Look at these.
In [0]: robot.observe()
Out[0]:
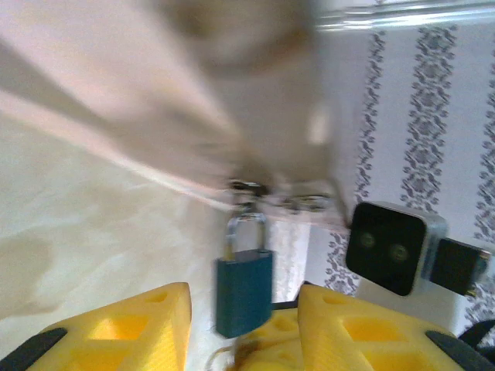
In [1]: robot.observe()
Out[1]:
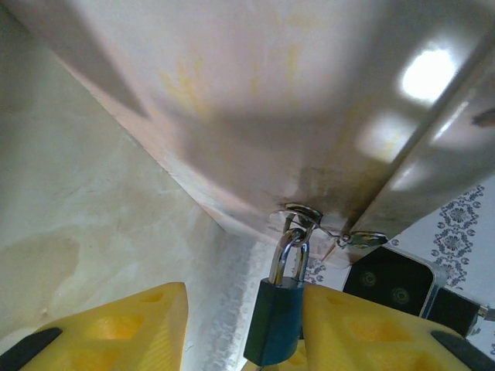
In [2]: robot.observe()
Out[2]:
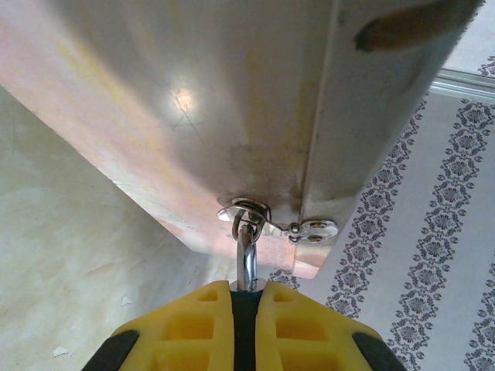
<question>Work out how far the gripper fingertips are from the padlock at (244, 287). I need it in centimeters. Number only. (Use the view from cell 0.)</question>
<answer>0.5</answer>
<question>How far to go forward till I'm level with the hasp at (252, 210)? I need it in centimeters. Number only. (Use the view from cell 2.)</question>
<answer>1.1</answer>
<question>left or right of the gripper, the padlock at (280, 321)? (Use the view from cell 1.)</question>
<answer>right</answer>
